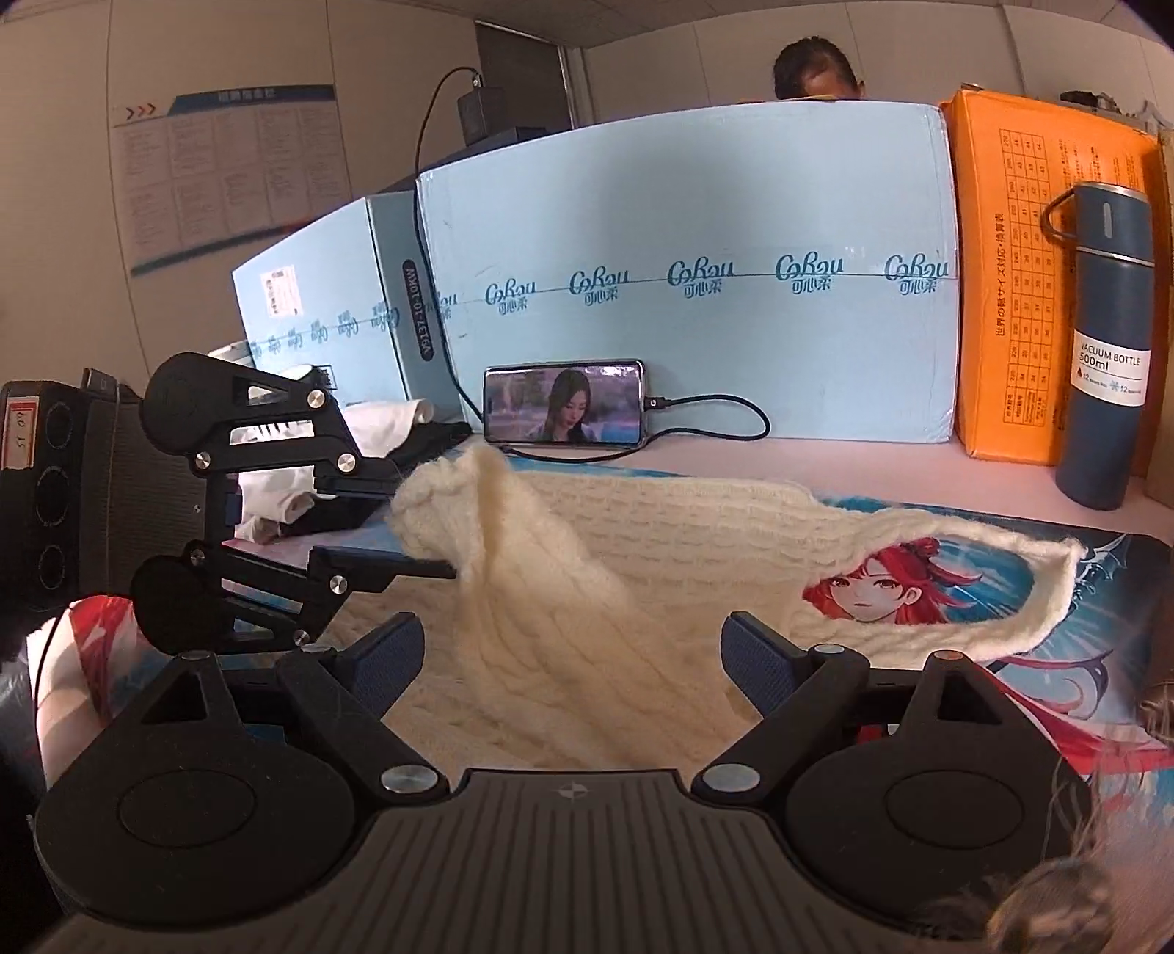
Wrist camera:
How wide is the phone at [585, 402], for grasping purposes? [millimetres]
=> 72 mm
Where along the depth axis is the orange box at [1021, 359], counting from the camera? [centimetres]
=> 30 cm
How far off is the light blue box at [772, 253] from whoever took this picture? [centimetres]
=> 37 cm
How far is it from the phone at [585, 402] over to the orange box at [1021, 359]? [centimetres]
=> 37 cm
